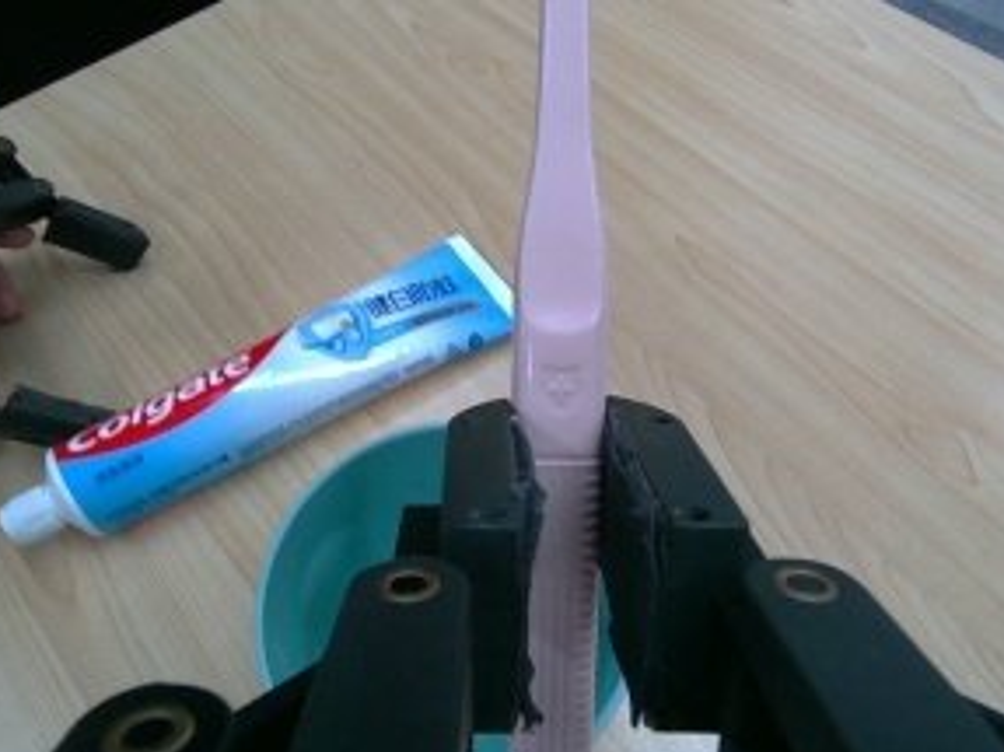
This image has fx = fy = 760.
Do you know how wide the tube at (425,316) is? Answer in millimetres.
That'd be about 37 mm.
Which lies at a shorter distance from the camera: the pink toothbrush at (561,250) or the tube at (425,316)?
The pink toothbrush sits closer.
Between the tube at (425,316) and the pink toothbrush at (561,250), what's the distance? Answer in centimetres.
That's roughly 22.6 cm.
